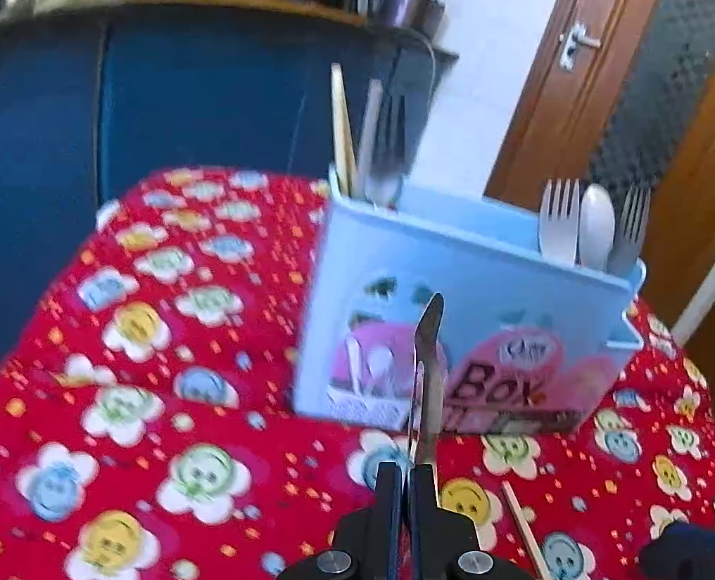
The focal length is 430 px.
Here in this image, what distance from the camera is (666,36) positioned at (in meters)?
0.958

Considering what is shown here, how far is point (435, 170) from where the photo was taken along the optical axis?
5.182 feet

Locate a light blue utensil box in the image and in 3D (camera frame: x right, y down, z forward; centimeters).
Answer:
(462, 318), at (4.4, 1.2, 18.2)

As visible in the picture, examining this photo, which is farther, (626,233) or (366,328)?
(626,233)

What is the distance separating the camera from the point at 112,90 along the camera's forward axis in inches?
18.82

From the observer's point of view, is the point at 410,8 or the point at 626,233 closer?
the point at 626,233

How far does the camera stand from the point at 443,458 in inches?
8.01

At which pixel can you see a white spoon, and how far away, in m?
(597, 223), 0.229 m

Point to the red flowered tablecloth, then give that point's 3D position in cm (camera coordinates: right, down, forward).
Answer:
(138,445), at (-10.5, 6.7, 17.5)

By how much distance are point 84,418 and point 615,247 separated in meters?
0.312

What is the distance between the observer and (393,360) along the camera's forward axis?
189 millimetres

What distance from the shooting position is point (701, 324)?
45.40 inches

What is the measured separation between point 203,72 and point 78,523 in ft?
2.148

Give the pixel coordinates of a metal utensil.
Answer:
[428,368]

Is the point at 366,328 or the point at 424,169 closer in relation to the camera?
the point at 366,328

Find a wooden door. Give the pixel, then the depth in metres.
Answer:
(666, 93), 1.042 metres

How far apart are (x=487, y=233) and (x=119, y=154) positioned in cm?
55.0

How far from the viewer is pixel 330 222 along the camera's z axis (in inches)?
6.71

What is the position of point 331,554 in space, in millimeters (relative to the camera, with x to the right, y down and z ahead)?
(-6, 52, 74)

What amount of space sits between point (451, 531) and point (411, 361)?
11.0 cm

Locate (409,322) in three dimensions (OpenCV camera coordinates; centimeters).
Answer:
(2.2, 1.4, 18.2)

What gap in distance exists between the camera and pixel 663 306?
1.303 m
